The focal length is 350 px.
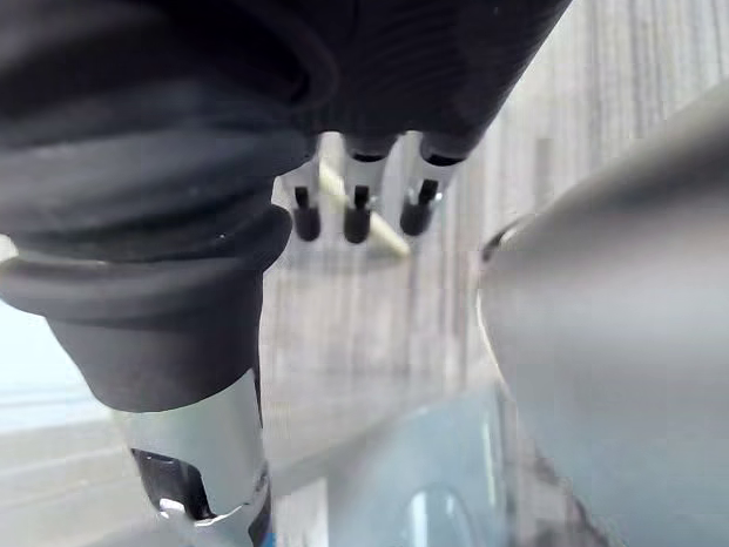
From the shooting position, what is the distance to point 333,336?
0.737 metres

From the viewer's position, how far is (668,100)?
0.537m

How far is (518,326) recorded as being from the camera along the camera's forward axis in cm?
8.5

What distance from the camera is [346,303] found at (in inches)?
28.95

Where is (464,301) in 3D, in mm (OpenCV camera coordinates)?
(175, 49, 627)

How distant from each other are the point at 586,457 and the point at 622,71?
714 millimetres

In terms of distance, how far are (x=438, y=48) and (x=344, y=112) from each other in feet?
0.054

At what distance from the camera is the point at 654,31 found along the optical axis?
55.8 centimetres

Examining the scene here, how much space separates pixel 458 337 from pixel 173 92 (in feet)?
2.055

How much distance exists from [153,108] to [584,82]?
2.412 ft

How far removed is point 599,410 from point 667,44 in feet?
2.432

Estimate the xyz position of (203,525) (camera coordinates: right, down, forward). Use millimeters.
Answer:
(-29, 45, 61)

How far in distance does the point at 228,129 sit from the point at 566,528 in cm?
67.9

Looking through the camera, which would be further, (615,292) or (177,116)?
(615,292)

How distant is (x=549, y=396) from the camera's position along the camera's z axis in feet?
0.250

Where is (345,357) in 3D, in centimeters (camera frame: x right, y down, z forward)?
(-3.9, 17.2, 71.8)

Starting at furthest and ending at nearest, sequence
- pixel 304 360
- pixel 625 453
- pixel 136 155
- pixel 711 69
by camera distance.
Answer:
1. pixel 304 360
2. pixel 711 69
3. pixel 625 453
4. pixel 136 155

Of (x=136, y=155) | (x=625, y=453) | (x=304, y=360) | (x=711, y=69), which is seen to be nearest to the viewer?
(x=136, y=155)

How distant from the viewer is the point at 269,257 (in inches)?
2.52

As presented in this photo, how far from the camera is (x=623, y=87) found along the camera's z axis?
56.7cm

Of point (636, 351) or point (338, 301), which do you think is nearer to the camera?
point (636, 351)

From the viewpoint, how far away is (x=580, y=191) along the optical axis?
0.341ft

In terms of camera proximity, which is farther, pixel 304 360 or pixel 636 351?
pixel 304 360
